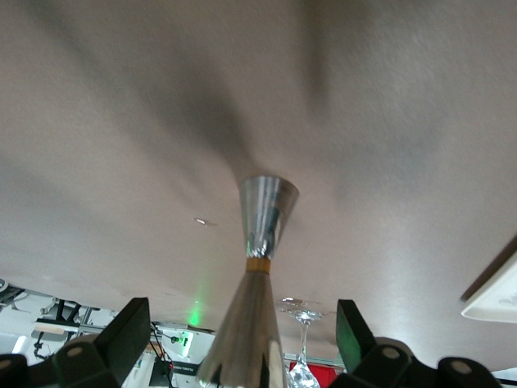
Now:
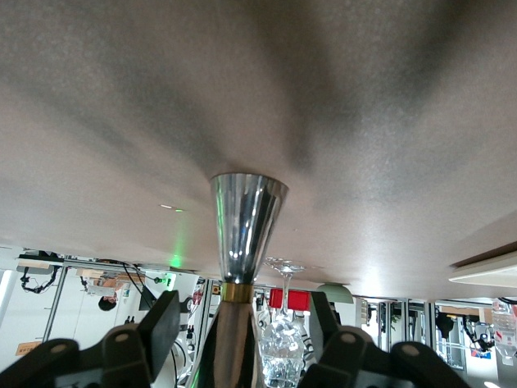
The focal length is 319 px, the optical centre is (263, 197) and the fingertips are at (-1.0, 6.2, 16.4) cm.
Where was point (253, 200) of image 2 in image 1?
[272, 196]
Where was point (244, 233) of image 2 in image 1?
[264, 217]
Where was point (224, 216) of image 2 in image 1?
[249, 209]
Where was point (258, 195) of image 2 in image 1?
[276, 192]
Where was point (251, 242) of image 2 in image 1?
[269, 225]
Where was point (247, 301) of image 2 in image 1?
[266, 272]
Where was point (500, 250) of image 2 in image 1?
[504, 253]
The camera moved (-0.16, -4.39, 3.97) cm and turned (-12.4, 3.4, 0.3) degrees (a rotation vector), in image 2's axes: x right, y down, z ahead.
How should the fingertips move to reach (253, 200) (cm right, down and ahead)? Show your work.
In image 1: (272, 196)
Lens distortion: small
With the camera's turn undone = (272, 196) rotated by (12.4, -3.4, -0.3) degrees = (253, 126)
Parallax in y = 126 - 200 = -74 px
Pixels from centre = 126 - 197 = -71 px
Depth = (focal length * move down - pixels from centre * move ahead) / parallax = (319 * (-4.39) - (-71) * 3.97) / (-74) = (-1400.41 - (-281.87)) / (-74) = -1118.54 / (-74) = 15.1 cm
Right of the camera = (x - centre x) * depth / focal length = (253 - 263) * 15.1 / 319 = -0.5 cm
Down from the camera = (y - centre y) * depth / focal length = (200 - 197) * 15.1 / 319 = 0.1 cm
From the fingertips = (right, down, depth) - fingertips = (-0.5, 0.1, 15.1) - (-1.0, 6.2, 16.4) = (0.5, -6.1, -1.3) cm
Between the fingers? no
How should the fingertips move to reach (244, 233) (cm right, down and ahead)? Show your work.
In image 1: (264, 217)
Lens distortion: small
With the camera's turn undone = (264, 217) rotated by (12.4, -3.4, -0.3) degrees = (245, 148)
Parallax in y = 148 - 233 = -85 px
Pixels from centre = 148 - 197 = -49 px
Depth = (focal length * move down - pixels from centre * move ahead) / parallax = (319 * (-4.39) - (-49) * 3.97) / (-85) = (-1400.41 - (-194.53)) / (-85) = -1205.88 / (-85) = 14.2 cm
Right of the camera = (x - centre x) * depth / focal length = (244 - 263) * 14.2 / 319 = -0.8 cm
Down from the camera = (y - centre y) * depth / focal length = (233 - 197) * 14.2 / 319 = 1.6 cm
From the fingertips = (right, down, depth) - fingertips = (-0.8, 1.6, 14.2) - (-1.0, 6.2, 16.4) = (0.2, -4.6, -2.2) cm
Between the fingers? no
